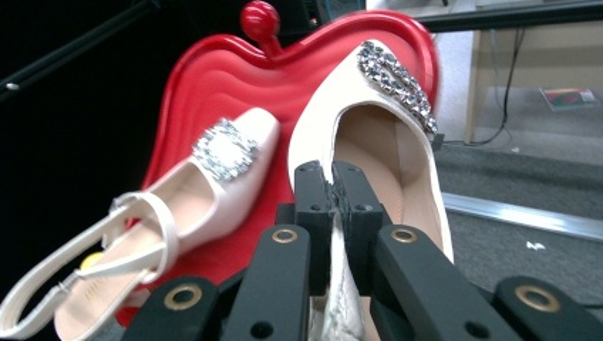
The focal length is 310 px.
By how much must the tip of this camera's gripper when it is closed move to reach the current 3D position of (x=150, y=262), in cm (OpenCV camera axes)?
(-11.6, 5.7, 10.7)

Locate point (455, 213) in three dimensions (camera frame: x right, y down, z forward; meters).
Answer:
(0.665, 0.182, 1.312)

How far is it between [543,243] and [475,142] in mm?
594

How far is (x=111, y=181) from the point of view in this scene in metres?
1.108

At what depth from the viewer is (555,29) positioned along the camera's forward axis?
3.460 feet

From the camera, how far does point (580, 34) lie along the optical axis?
3.417 ft

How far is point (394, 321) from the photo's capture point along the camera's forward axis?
6.9cm

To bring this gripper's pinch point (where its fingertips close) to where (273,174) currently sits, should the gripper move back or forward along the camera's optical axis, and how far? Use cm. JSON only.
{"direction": "forward", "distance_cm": 14.4}

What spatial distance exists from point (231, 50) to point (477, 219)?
1.281 meters

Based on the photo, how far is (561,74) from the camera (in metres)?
1.152

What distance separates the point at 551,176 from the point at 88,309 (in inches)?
64.21

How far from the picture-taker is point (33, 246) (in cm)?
93.9

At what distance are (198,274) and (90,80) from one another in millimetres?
1019

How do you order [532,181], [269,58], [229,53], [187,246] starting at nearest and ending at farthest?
[187,246], [269,58], [229,53], [532,181]

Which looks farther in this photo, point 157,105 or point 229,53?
point 157,105

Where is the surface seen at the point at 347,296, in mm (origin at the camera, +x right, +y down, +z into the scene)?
(13, 34, 83)

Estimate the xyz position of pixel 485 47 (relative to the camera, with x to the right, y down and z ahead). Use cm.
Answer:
(73.1, -48.7, 120.5)

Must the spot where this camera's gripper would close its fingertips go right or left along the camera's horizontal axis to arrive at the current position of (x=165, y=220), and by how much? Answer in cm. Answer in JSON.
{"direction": "left", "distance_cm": 10.2}

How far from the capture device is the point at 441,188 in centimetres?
142.7

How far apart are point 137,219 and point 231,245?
3.65 inches

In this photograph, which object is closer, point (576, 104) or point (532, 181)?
point (532, 181)

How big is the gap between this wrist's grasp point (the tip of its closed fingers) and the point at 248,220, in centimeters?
16.5

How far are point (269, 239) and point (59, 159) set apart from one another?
116.6 centimetres

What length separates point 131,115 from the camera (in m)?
1.134

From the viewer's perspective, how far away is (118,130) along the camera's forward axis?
110.5 cm

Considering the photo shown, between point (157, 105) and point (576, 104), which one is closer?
point (157, 105)

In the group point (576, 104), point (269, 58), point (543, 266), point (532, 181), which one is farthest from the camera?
point (576, 104)
